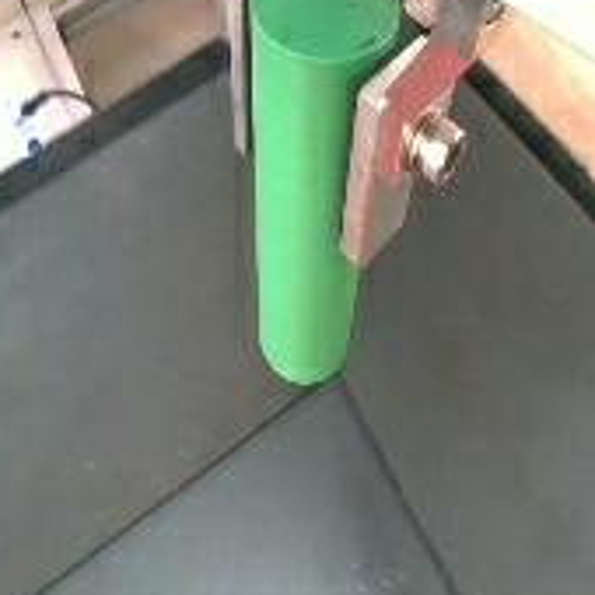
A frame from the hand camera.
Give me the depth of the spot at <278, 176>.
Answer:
roughly 13.9 centimetres
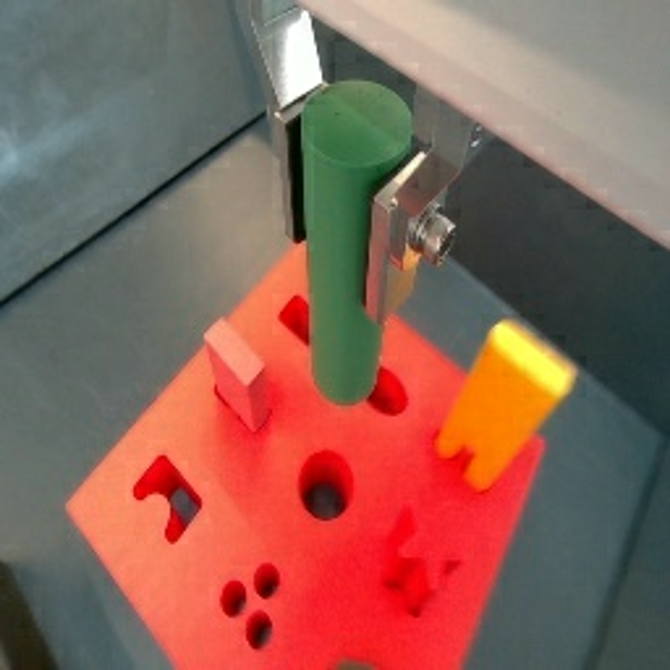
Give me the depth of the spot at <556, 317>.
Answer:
roughly 37.4 centimetres
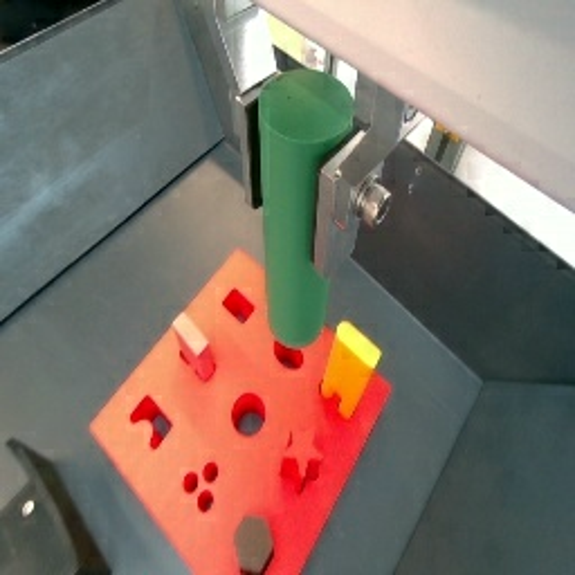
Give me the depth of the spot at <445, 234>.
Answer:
roughly 39.5 centimetres
